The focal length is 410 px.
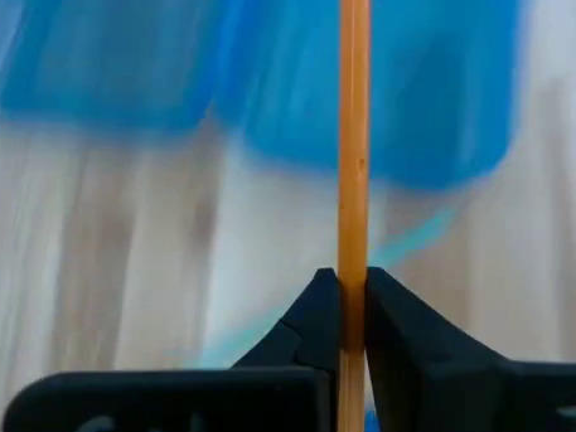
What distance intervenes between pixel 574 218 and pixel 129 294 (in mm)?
245

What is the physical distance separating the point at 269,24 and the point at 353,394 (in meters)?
0.229

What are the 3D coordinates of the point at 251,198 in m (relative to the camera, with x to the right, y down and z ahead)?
(-0.020, -0.010, 0.228)

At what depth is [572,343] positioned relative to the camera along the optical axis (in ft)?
0.660

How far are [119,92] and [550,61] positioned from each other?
26.2 centimetres

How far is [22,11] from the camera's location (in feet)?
0.858

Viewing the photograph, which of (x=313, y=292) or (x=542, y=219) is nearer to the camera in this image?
(x=313, y=292)

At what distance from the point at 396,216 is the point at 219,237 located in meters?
0.097

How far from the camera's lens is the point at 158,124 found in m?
0.242

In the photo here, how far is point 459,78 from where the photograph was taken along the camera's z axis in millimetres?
239

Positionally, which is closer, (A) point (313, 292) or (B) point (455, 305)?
(A) point (313, 292)

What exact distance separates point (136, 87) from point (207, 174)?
0.072 m

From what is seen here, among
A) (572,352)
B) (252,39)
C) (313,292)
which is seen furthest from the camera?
(252,39)

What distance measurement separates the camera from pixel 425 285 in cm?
21.2

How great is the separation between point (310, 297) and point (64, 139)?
215 millimetres

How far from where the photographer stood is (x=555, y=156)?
225 millimetres

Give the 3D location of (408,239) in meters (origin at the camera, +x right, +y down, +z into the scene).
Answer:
(0.066, 0.013, 0.218)

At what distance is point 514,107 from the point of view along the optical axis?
0.767 feet

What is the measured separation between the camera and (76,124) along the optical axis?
0.244m

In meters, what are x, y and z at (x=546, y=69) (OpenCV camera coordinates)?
(0.157, -0.089, 0.239)

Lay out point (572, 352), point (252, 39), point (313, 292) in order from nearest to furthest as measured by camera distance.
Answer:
point (313, 292)
point (572, 352)
point (252, 39)

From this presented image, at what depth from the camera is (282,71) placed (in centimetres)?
24.6

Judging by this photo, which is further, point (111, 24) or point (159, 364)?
point (111, 24)
